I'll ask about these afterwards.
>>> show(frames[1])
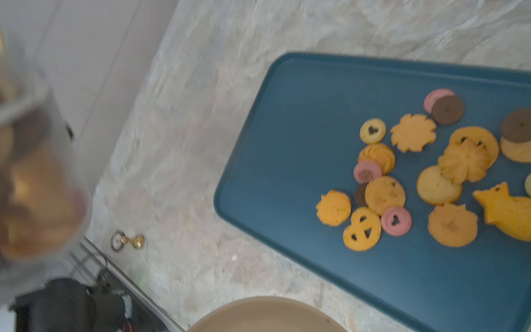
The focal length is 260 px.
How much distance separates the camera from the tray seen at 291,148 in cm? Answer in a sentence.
The tray seen at 291,148 appears at a camera distance of 38.6 cm.
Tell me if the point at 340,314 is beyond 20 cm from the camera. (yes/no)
yes
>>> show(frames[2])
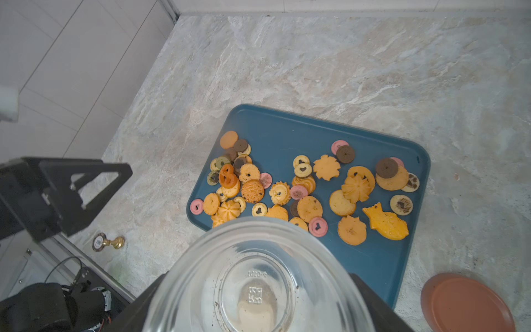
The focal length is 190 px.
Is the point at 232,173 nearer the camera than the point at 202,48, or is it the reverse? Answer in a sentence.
Comparing the point at 232,173 and the point at 202,48, the smaller distance from the camera belongs to the point at 232,173.
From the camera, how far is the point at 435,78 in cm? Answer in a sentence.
The point at 435,78 lies at roughly 33.6 cm from the camera.
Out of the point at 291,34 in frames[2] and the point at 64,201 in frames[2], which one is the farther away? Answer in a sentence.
Between the point at 64,201 in frames[2] and the point at 291,34 in frames[2], the one that lies farther from the camera is the point at 291,34 in frames[2].
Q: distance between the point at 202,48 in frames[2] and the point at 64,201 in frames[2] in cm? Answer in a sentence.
Measured in 3D, the distance from the point at 202,48 in frames[2] to the point at 64,201 in frames[2] is 51.5 cm.
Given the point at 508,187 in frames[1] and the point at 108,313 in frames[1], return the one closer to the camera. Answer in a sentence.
The point at 508,187 in frames[1] and the point at 108,313 in frames[1] differ in depth, and the closer of them is the point at 508,187 in frames[1].
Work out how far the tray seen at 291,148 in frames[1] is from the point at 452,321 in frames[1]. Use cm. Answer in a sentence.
distance from the tray seen at 291,148 in frames[1] to the point at 452,321 in frames[1] is roughly 26.7 cm
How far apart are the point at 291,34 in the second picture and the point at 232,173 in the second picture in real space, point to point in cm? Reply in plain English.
Straight-line distance, the point at 291,34 in the second picture to the point at 232,173 in the second picture: 36.3 cm.
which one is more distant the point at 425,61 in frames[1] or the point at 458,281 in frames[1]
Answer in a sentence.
Between the point at 425,61 in frames[1] and the point at 458,281 in frames[1], the greater distance from the camera belongs to the point at 425,61 in frames[1].
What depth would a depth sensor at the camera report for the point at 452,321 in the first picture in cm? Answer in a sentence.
The point at 452,321 in the first picture is at a depth of 23.9 cm.
